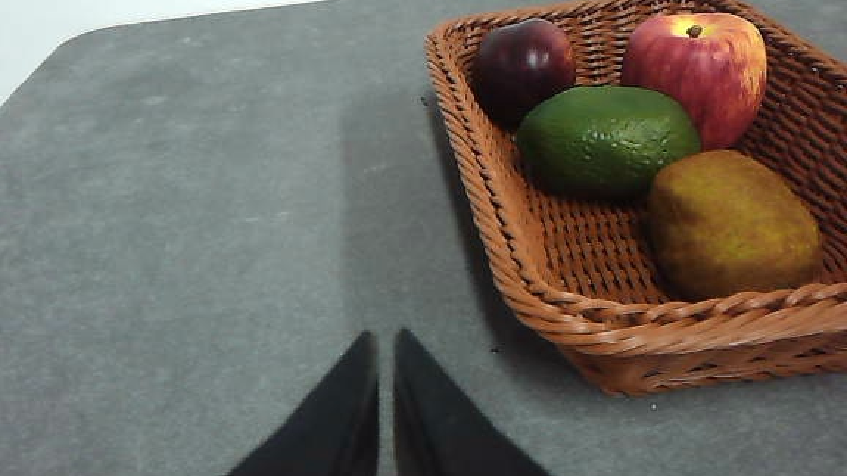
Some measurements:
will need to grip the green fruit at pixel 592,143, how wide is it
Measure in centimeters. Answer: 5.5 centimeters
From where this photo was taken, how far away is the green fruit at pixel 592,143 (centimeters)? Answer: 30.7 centimeters
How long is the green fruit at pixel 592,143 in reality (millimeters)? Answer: 83 millimeters
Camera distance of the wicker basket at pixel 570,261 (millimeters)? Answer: 300 millimeters
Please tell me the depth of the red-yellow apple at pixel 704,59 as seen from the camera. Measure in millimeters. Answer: 326 millimeters
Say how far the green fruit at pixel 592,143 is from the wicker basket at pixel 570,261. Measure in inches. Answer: 2.2 inches
